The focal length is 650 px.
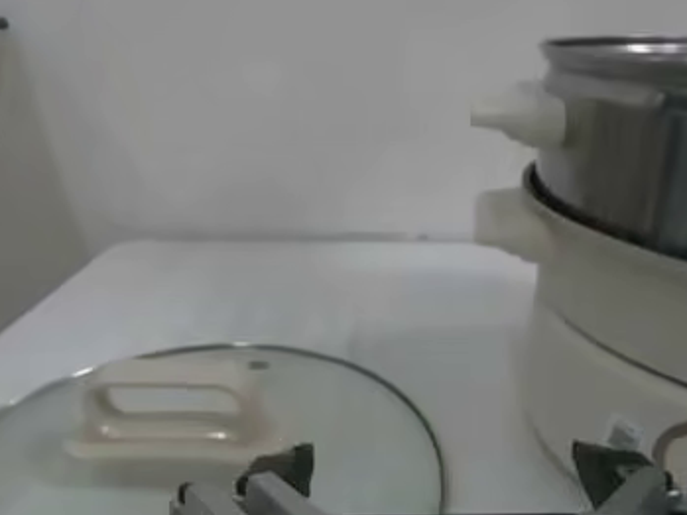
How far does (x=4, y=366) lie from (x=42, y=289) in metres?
0.327

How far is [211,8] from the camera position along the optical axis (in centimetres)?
66.2

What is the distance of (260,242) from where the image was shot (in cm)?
71.5

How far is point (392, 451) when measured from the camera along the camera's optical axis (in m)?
0.371

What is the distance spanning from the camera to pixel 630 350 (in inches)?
11.07

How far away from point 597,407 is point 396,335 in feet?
0.735

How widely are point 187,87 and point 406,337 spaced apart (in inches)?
14.32

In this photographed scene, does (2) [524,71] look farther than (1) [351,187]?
No

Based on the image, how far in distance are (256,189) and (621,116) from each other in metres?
0.503

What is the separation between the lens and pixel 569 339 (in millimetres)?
319

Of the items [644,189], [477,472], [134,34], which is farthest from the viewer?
[134,34]

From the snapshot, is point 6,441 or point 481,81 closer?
point 6,441

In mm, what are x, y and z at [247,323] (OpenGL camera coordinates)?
(-77, -54, -537)

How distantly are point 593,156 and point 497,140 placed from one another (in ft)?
1.308

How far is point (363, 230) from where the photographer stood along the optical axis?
28.34 inches

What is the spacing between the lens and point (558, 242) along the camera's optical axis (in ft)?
1.033

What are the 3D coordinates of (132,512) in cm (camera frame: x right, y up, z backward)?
(-10.8, -13.2, -33.8)

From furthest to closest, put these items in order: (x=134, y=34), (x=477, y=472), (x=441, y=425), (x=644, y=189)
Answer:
(x=134, y=34) → (x=441, y=425) → (x=477, y=472) → (x=644, y=189)

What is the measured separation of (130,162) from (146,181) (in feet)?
0.083

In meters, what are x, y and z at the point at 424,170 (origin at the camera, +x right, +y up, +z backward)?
(0.087, 0.092, -0.688)

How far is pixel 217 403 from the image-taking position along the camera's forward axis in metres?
0.359

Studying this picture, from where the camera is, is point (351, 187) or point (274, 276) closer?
point (274, 276)

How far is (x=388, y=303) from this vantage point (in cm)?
56.2
